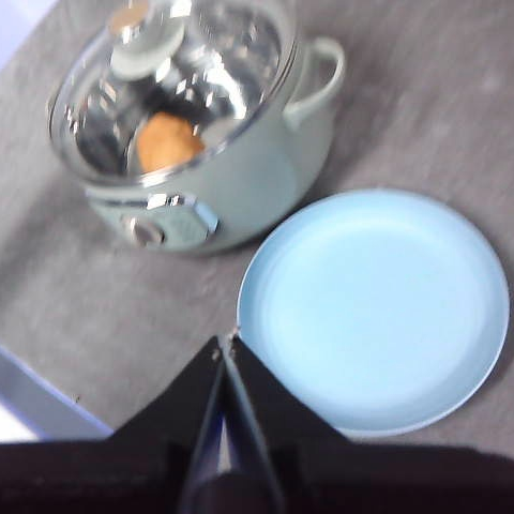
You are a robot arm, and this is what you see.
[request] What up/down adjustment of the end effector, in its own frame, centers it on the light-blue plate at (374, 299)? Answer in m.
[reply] down by 0.103
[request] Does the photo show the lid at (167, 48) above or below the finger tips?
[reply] above
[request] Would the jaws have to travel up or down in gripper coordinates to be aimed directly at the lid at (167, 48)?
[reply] up
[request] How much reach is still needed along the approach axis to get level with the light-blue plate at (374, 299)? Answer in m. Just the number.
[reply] 0.238
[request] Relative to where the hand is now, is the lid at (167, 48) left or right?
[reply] left
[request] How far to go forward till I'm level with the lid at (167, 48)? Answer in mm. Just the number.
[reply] 311
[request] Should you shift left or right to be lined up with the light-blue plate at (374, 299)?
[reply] right
